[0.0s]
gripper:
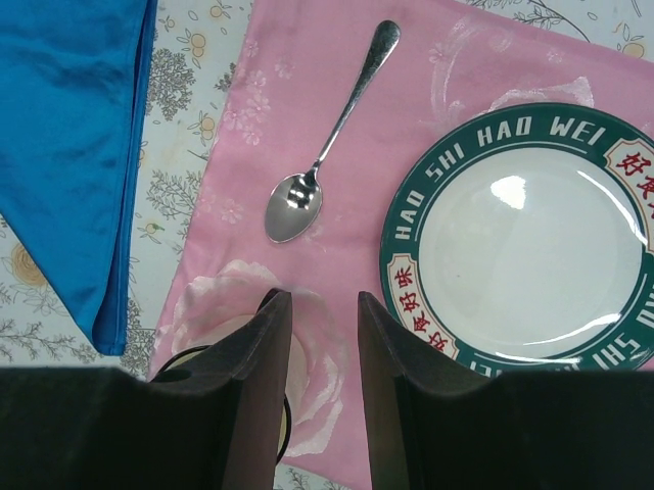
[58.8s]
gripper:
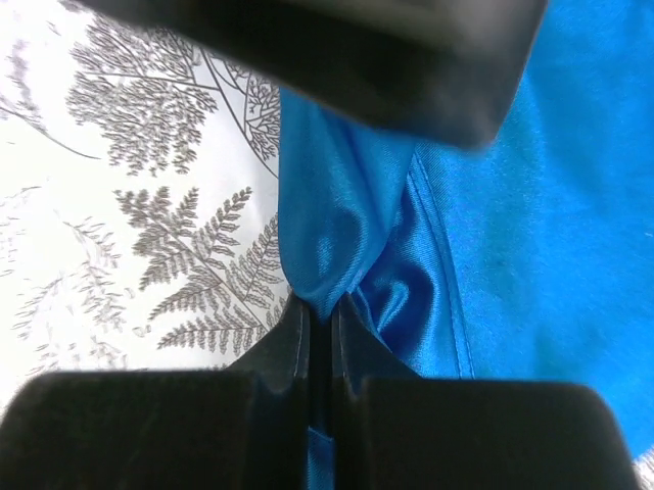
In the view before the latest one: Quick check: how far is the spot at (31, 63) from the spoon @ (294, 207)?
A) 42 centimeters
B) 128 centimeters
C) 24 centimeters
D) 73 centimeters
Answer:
C
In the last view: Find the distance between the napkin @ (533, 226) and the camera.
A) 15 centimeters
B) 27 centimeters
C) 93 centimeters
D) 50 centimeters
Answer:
A
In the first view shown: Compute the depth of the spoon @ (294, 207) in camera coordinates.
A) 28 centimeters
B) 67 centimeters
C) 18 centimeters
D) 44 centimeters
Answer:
A
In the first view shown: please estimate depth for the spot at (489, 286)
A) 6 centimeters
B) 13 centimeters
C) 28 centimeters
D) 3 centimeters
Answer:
C
